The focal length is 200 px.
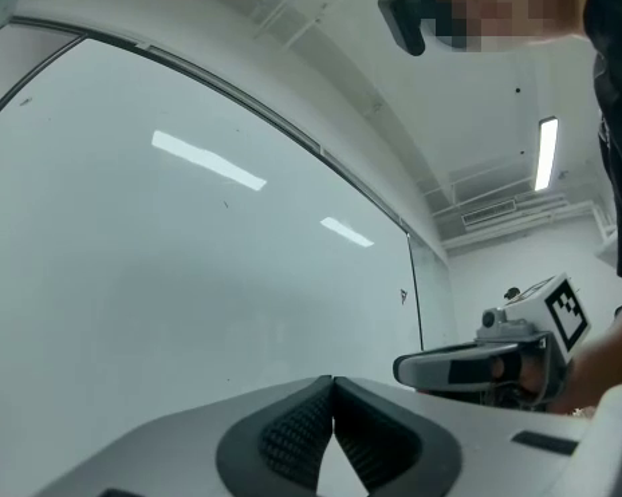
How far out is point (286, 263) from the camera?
361mm

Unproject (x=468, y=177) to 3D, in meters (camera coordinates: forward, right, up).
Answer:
(2.518, 2.341, 1.165)

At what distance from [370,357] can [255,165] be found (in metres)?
0.51

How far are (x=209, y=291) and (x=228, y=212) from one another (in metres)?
0.13

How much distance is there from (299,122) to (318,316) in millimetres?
1251

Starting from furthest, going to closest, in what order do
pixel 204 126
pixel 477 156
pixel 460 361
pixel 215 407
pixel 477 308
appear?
pixel 477 308, pixel 477 156, pixel 204 126, pixel 460 361, pixel 215 407

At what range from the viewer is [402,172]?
2.59m

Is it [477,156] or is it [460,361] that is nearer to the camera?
[460,361]

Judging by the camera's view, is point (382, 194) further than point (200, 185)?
Yes

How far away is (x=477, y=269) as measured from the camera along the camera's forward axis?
3.01 meters

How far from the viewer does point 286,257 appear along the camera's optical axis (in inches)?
14.32

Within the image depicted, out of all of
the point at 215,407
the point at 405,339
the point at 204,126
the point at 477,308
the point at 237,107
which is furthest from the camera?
the point at 477,308

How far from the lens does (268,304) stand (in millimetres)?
311

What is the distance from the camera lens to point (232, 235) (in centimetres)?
30.5

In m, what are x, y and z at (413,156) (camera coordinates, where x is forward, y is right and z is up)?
(2.495, 1.367, 1.312)

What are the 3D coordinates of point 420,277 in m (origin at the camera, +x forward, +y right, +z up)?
(2.006, 1.196, -0.303)

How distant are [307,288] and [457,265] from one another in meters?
4.08

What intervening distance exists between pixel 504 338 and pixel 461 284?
13.185ft

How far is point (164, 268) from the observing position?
225 millimetres

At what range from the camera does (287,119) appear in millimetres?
1114

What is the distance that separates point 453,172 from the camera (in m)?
2.57

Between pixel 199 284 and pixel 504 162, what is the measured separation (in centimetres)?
381.6
